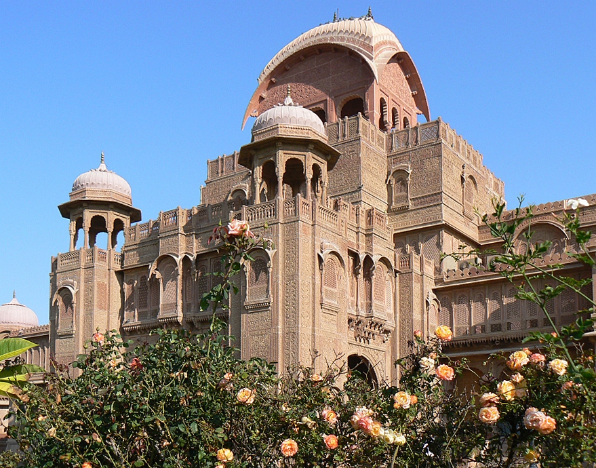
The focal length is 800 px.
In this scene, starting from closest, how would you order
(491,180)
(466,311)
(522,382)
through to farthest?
(522,382) → (466,311) → (491,180)

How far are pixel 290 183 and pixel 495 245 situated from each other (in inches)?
337

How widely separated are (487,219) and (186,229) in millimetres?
18874

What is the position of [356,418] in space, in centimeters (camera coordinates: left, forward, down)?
(-59, 816, 188)

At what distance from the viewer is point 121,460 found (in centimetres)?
902

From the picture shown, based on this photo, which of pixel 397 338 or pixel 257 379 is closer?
pixel 257 379

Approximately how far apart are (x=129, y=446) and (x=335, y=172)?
18.0 meters

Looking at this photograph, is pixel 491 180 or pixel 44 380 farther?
pixel 491 180

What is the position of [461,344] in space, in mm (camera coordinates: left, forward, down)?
(-5165, 25391, 3504)

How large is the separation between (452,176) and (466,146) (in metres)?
2.11

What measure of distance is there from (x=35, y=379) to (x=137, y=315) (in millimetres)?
7381

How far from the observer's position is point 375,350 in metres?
23.1

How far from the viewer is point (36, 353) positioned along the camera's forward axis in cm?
3291

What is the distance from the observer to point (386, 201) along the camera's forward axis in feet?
89.1

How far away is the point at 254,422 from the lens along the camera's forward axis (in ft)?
30.4

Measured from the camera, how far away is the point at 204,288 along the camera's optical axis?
79.9 ft

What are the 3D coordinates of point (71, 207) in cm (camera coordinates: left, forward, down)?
(769, 2730, -89)

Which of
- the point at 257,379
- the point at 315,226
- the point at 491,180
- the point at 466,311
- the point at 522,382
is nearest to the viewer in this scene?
the point at 522,382

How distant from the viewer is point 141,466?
29.6ft

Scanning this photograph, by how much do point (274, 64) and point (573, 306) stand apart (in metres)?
15.6

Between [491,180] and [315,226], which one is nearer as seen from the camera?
[315,226]

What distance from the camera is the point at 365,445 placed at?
923cm

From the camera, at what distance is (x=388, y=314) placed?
23.7m
